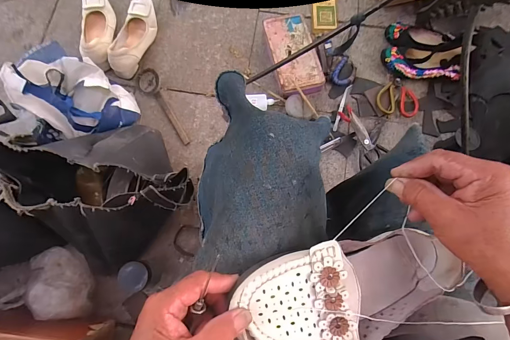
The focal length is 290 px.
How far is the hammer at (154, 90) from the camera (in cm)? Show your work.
Edges: (147, 68), (185, 145)
Physical span parallel to the image plane: about 22.8 cm
Span in the image = sqrt((185 - 147)^2 + (145 - 68)^2) = 86 px
Depth = focal length * physical span / span in the image = 290 * 22.8 / 86 = 76.9 cm
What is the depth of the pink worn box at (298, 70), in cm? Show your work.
Edges: (281, 16), (305, 92)
Physical span parallel to the image plane: about 22.1 cm
Span in the image = sqrt((305 - 281)^2 + (92 - 16)^2) = 80 px
Depth = focal length * physical span / span in the image = 290 * 22.1 / 80 = 80.1 cm
